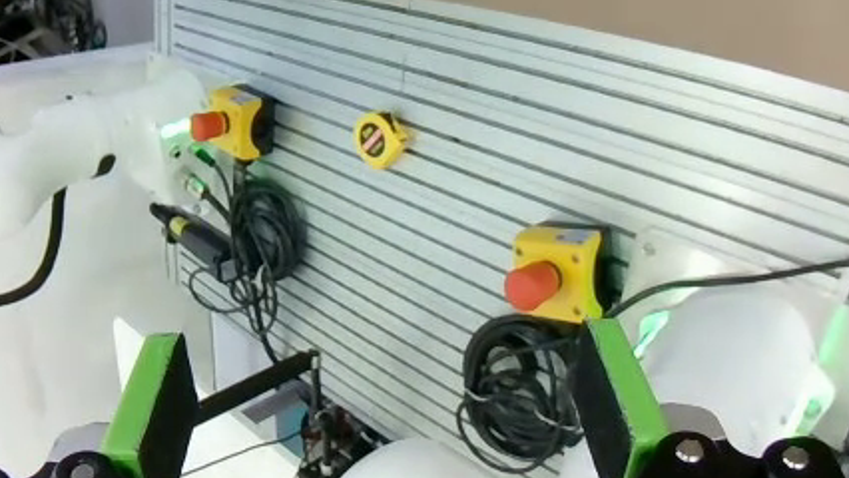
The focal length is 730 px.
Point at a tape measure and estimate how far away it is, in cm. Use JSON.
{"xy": [379, 132], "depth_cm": 78.5}
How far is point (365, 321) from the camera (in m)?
0.913
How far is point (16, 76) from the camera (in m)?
1.939
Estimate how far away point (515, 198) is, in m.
0.704
